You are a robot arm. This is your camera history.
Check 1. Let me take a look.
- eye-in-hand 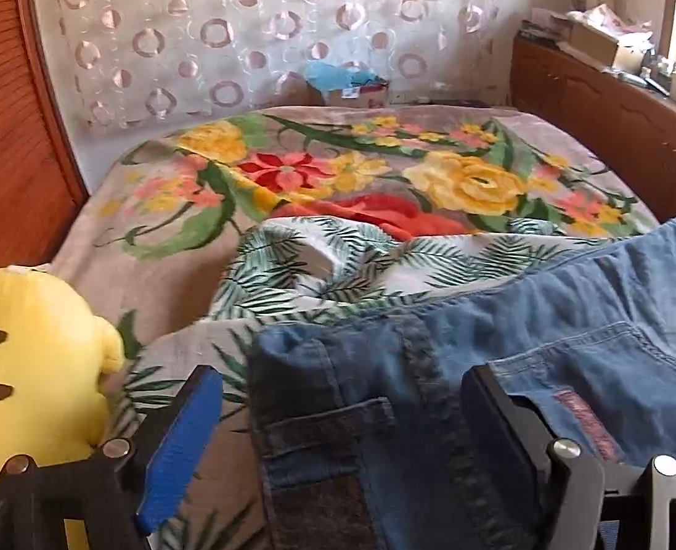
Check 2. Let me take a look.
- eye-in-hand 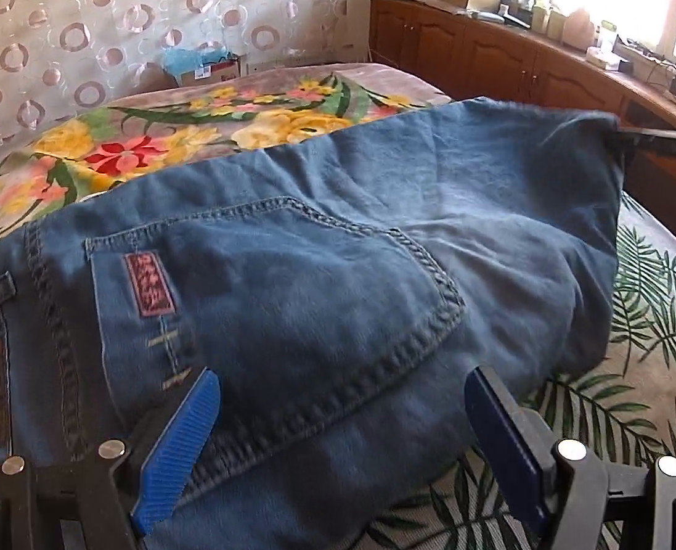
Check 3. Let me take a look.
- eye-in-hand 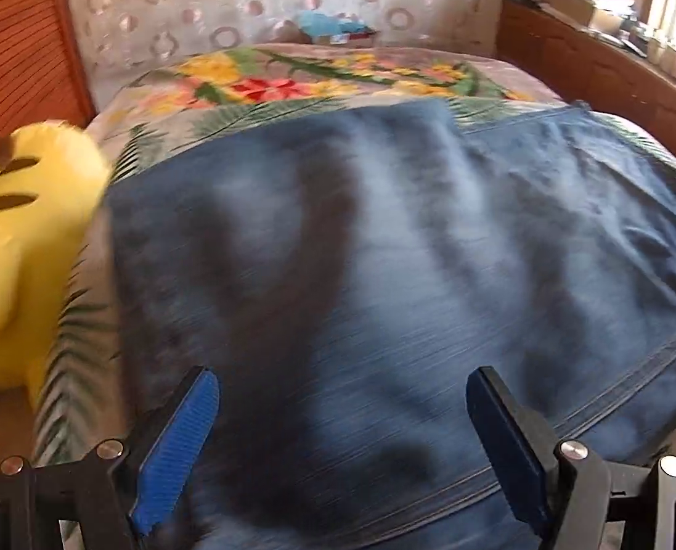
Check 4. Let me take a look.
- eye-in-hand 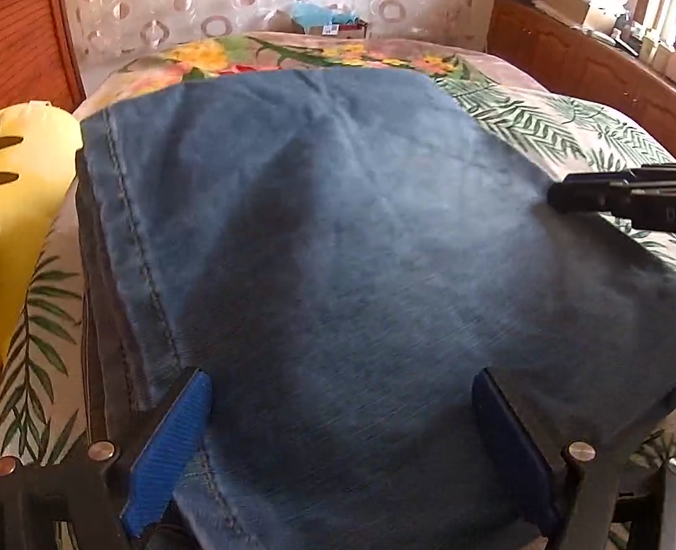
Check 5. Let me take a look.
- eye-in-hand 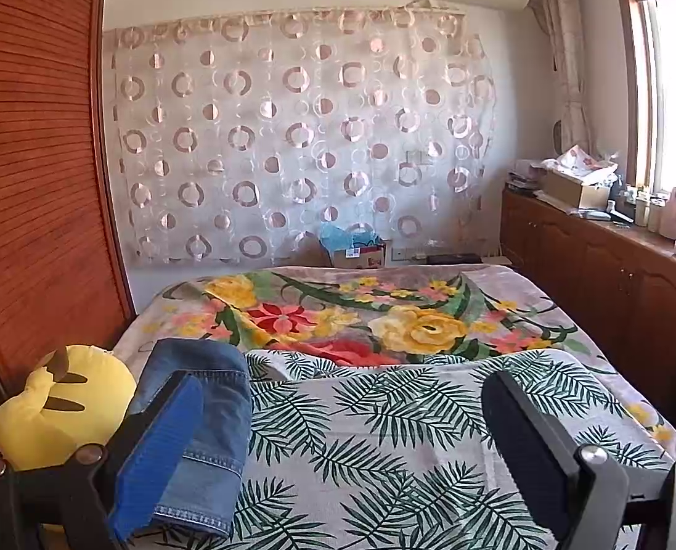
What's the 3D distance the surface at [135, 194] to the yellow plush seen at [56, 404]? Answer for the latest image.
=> 5.8 ft
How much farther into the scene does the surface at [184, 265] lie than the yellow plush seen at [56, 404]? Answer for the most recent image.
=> 5.4 ft
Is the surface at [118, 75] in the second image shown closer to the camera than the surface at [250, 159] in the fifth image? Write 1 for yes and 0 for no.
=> 1
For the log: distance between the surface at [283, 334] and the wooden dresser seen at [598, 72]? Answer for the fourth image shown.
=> 5.9 ft
